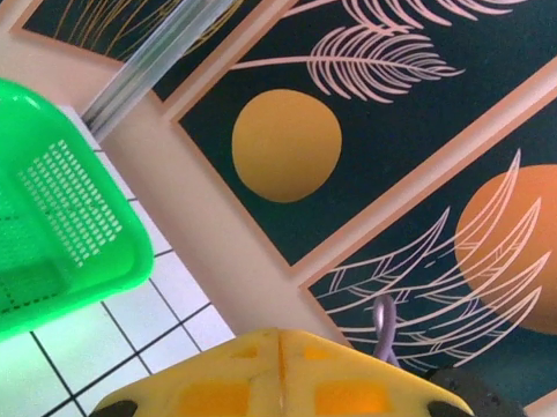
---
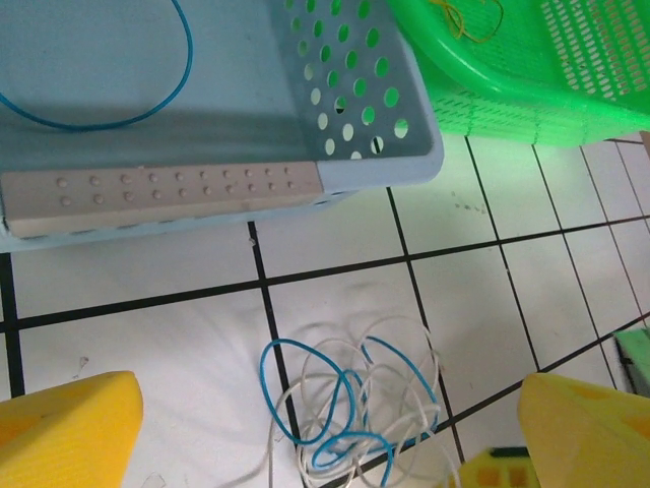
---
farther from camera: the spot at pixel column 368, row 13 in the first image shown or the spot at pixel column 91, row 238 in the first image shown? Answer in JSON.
{"value": "spot at pixel column 368, row 13 in the first image shown"}
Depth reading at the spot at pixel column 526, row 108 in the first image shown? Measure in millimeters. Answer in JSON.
{"value_mm": 610}
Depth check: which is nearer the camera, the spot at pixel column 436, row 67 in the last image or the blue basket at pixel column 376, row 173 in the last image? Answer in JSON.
{"value": "blue basket at pixel column 376, row 173 in the last image"}
